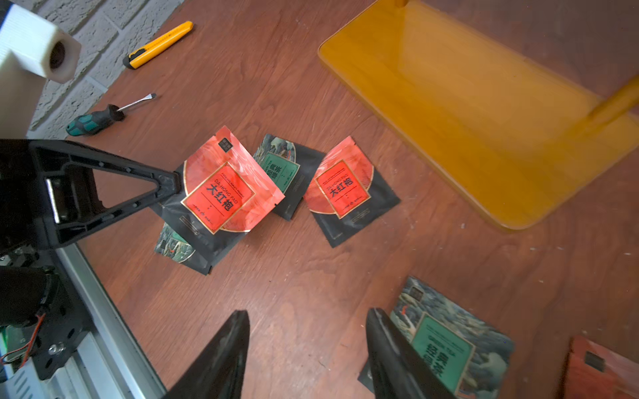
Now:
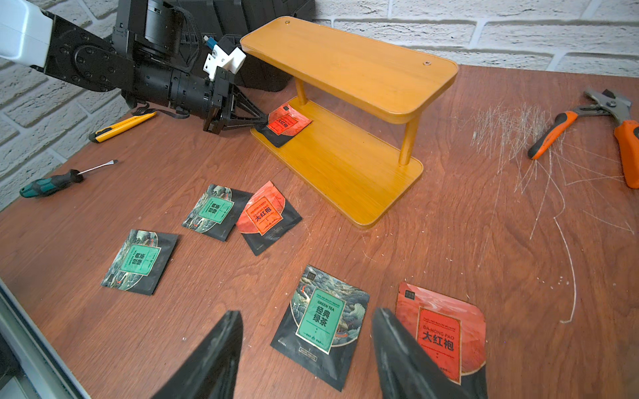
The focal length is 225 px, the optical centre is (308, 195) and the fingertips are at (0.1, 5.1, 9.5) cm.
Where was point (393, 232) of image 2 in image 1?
[564, 246]
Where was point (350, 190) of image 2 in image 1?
[487, 164]
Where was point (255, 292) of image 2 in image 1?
[333, 297]
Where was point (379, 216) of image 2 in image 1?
[543, 217]
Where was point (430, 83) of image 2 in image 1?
out of view
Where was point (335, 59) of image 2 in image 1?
out of view
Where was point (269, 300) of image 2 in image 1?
[353, 313]
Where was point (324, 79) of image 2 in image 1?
out of view
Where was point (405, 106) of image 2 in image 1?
out of view
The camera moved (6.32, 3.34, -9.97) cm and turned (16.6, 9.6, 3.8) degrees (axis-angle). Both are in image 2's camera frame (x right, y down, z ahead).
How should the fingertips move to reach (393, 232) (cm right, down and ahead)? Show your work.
Same point in image 1: (564, 246)
Lens distortion: small
Corrected for the turn = (564, 246) rotated by (-16.6, -9.6, -3.8) degrees = (513, 291)
Parallax in x = 513 − 393 = 120 px
Pixels from centre = 513 − 308 = 205 px
Depth = (focal length × move right − pixels from centre × move ahead) / parallax = (225 × 6.32 − 205 × (-9.97)) / 120 = (1422 − (-2043.85)) / 120 = 3465.85 / 120 = 28.9 cm
Right of the camera ≈ 11.0 cm
Down from the camera ≈ 4.4 cm
Offset = (right, down, depth) − fingertips = (11.0, 4.4, 28.9) − (0.1, 5.1, 9.5) = (10.9, -0.7, 19.4) cm
Between the fingers? no
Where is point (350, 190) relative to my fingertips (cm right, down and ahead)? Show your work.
Same point in image 1: (487, 164)
Lens distortion: small
Corrected for the turn = (487, 164) rotated by (-16.6, -9.6, -3.8) degrees = (432, 220)
Parallax in x = 432 − 350 = 82 px
Pixels from centre = 432 − 308 = 124 px
Depth = (focal length × move right − pixels from centre × move ahead) / parallax = (225 × 6.32 − 124 × (-9.97)) / 82 = (1422 − (-1236.28)) / 82 = 2658.28 / 82 = 32.4 cm
Right of the camera = (x − centre x) × depth / focal length = (350 − 308) × 32.4 / 225 = 6.0 cm
Down from the camera = (y − centre y) × depth / focal length = (190 − 195) × 32.4 / 225 = -0.7 cm
Offset = (right, down, depth) − fingertips = (6.0, -0.7, 32.4) − (0.1, 5.1, 9.5) = (5.9, -5.8, 22.9) cm
Between the fingers? no
